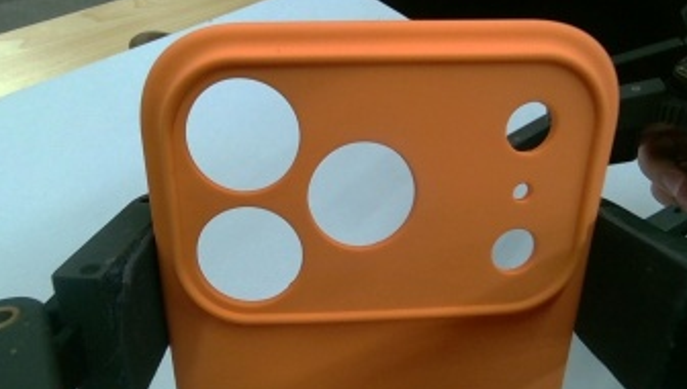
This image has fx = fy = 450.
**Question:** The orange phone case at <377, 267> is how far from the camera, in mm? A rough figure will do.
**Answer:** 79

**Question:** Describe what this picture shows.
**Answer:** An orange phone case with several round camera cutouts is held up between dark gripper jaws, with a white surface behind it.

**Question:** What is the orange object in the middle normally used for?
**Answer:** Protecting a phone

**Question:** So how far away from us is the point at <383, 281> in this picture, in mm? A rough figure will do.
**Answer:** 80

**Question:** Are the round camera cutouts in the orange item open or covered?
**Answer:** Open

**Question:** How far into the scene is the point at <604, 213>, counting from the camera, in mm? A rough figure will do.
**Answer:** 83

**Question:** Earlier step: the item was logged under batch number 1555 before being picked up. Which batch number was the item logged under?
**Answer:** The item was logged under batch number 1555.

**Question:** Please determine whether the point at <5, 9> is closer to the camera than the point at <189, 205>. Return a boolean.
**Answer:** false

